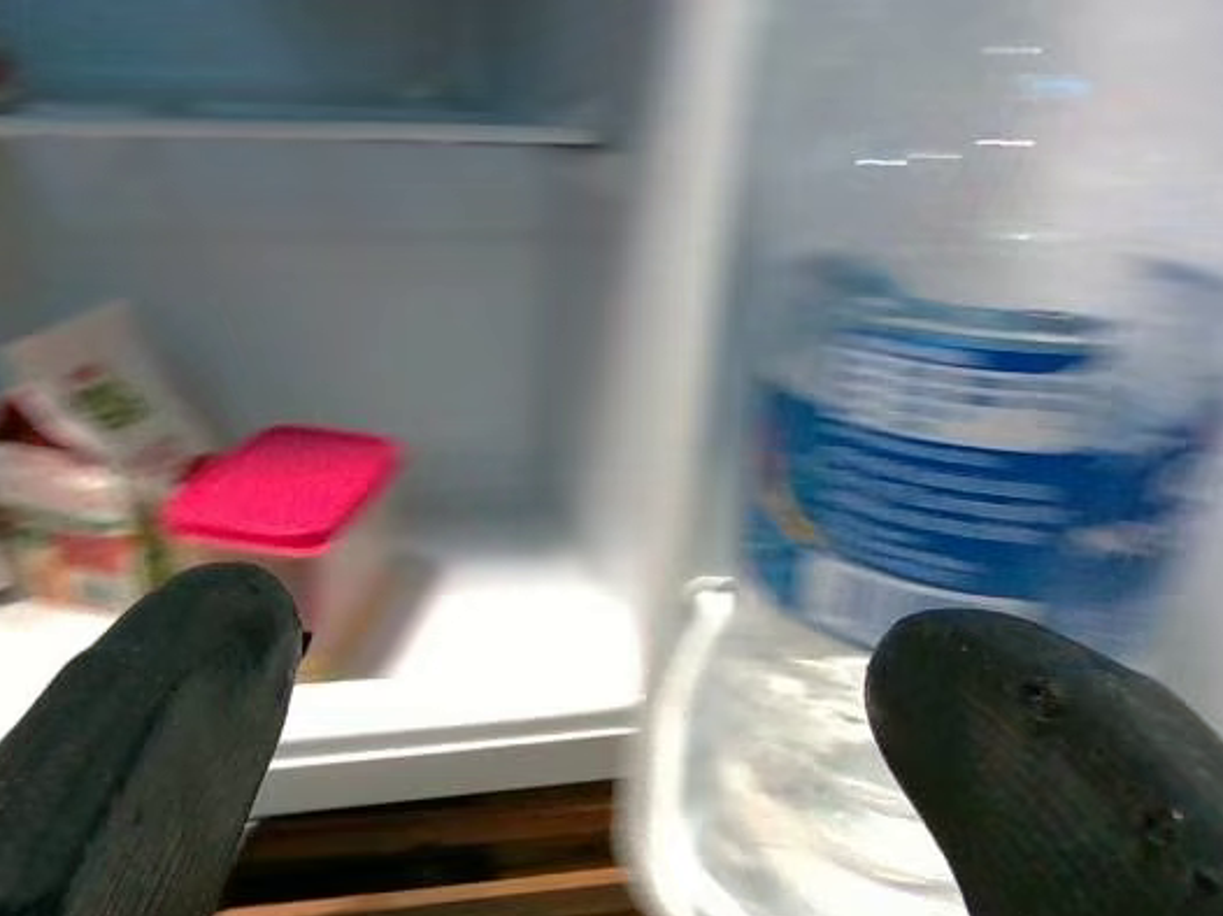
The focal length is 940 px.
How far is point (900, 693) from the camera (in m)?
0.097
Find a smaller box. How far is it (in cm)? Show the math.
Position in the image: (296, 501)
Opposite edges: (216, 457), (384, 569)
Size in the image = √((384 − 216)² + (569 − 457)²) = 202 px
True size ≈ 7.9 cm
Depth = focal length × true size / size in the image = 940 × 7.9 / 202 = 36.8 cm
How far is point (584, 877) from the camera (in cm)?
31.9
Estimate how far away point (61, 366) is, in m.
0.347
